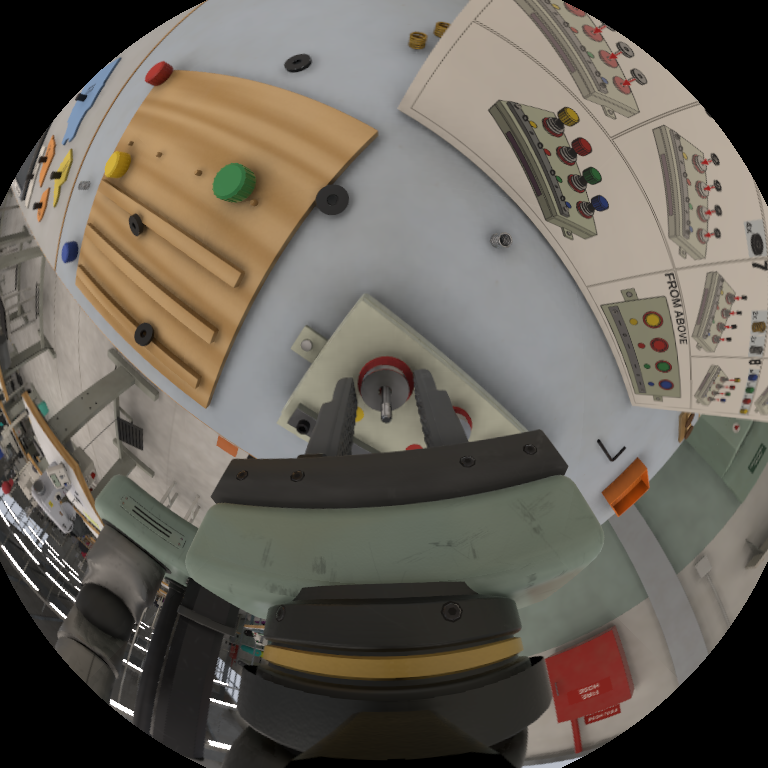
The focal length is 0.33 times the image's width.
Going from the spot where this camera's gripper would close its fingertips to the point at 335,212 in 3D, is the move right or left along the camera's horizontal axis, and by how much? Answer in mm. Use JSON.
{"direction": "left", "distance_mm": 34}

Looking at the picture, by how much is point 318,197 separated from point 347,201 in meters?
0.021

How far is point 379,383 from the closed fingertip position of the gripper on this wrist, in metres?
0.010

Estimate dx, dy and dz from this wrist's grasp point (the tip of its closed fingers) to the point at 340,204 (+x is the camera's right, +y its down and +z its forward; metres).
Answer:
(-0.031, -0.126, -0.020)

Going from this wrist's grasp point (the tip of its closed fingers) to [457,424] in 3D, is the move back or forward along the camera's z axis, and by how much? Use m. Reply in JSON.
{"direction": "back", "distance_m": 0.060}

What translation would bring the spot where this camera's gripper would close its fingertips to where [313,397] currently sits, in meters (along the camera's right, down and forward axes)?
(-0.052, 0.008, 0.016)

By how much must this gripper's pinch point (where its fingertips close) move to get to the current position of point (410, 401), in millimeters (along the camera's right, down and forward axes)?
(18, 11, 18)

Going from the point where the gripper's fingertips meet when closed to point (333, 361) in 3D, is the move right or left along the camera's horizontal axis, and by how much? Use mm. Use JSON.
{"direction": "left", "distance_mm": 34}

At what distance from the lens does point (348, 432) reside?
4.82 inches

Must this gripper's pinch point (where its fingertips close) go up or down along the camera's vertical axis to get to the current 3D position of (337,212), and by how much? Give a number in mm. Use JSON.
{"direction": "up", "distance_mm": 121}

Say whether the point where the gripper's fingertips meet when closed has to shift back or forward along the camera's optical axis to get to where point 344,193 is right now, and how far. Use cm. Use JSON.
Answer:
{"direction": "back", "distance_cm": 2.4}

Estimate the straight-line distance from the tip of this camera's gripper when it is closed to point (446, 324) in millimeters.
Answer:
75

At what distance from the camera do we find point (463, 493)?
0.195ft

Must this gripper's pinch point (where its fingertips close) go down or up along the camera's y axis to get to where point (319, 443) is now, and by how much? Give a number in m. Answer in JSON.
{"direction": "down", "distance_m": 0.023}

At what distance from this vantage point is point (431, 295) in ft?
0.598

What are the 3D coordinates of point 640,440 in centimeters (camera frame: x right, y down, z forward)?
(44.4, 9.8, 27.3)

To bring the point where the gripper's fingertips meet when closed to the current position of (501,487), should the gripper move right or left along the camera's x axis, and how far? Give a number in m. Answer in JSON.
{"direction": "right", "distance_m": 0.031}

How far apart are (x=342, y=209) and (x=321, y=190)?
0.021 meters

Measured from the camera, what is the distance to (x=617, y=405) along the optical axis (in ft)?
0.771

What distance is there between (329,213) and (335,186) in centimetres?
2.0
